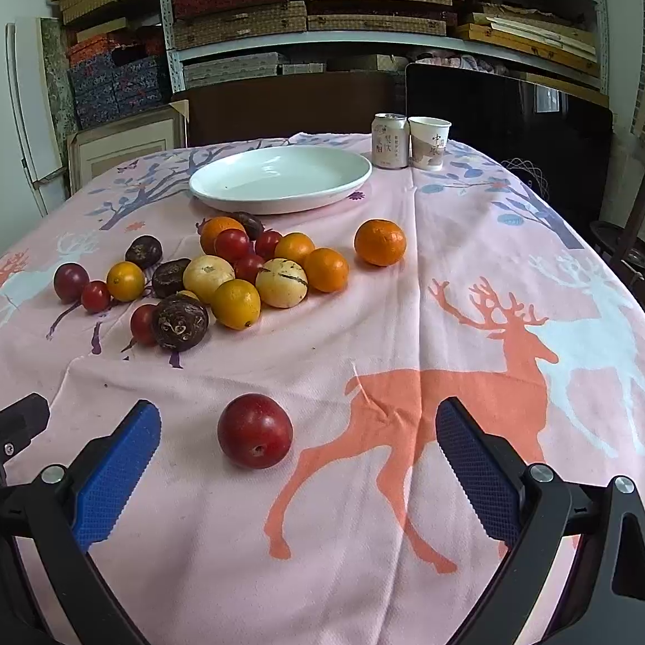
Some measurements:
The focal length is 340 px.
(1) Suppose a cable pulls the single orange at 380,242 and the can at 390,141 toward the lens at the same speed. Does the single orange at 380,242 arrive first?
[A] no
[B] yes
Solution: [B] yes
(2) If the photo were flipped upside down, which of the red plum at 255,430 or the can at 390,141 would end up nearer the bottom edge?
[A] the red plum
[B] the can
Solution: [B] the can
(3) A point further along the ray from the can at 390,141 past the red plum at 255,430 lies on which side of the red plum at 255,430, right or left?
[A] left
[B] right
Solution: [A] left
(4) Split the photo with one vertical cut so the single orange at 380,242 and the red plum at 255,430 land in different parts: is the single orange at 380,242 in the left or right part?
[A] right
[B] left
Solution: [A] right
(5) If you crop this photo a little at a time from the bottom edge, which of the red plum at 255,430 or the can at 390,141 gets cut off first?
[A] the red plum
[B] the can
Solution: [A] the red plum
